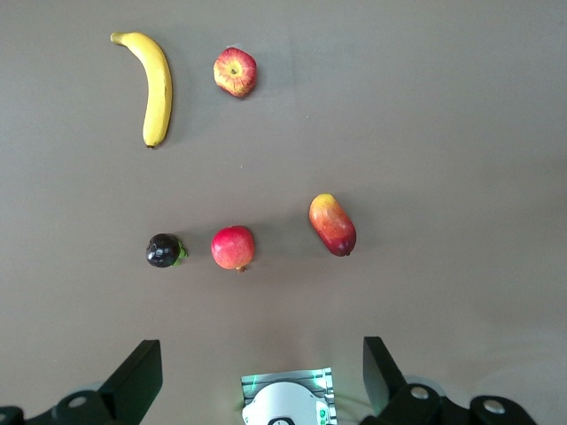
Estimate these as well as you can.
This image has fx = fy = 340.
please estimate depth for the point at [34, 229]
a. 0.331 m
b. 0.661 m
b
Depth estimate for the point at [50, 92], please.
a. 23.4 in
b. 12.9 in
a
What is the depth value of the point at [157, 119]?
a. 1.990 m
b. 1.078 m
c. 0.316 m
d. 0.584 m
d
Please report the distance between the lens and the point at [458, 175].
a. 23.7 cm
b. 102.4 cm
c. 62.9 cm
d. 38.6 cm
c
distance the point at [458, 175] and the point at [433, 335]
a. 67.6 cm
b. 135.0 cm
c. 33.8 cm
c
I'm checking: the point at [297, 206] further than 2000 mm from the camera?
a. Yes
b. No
b
